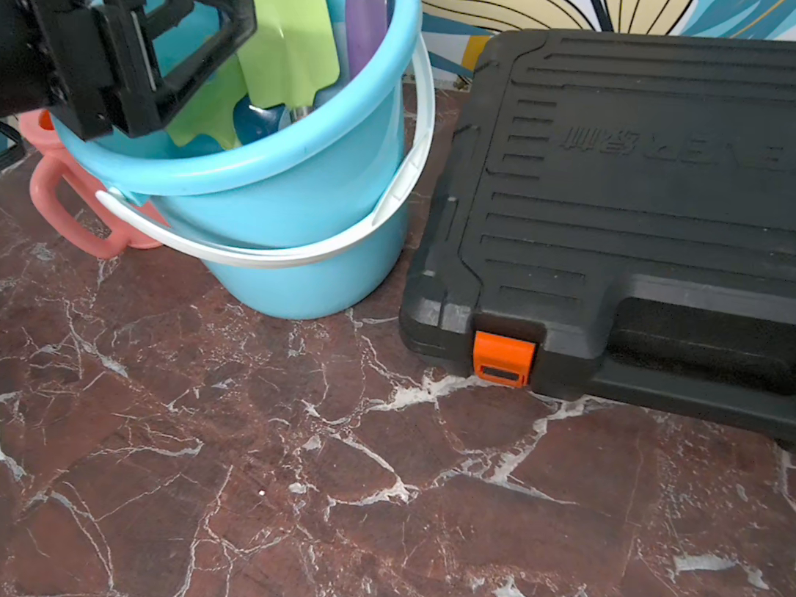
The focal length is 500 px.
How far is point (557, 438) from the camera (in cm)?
33.8
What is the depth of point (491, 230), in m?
0.322
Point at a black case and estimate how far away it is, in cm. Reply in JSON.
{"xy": [777, 238], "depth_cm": 28.9}
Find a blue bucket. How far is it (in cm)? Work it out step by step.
Position in the image: (287, 211)
Edge pixels: (169, 246), (420, 36)
Span in pixels = sqrt((420 - 169)^2 + (246 - 36)^2) = 327 px
Real span: about 16.6 cm
Distance = focal length * real span / span in pixels = 500 * 16.6 / 327 = 25.4 cm
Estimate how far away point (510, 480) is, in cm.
33.2
